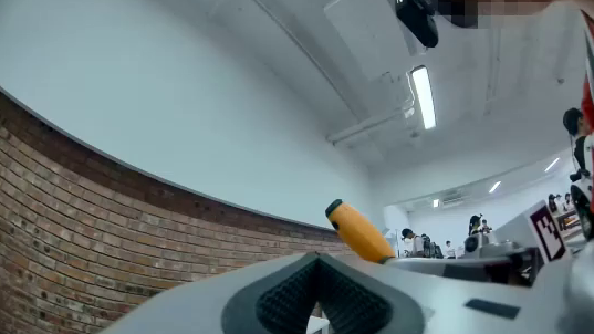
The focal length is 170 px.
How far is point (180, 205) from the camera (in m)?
0.91
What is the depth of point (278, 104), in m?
1.85
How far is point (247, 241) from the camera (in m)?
1.23
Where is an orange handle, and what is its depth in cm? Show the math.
Position in the image: (361, 232)
Edges: (348, 245), (371, 222)
Size in the image = √((371 − 348)² + (245 − 222)²) = 33 px
Actual size ≈ 2.6 cm
Distance = focal length × actual size / size in the image = 170 × 2.6 / 33 = 13.4 cm
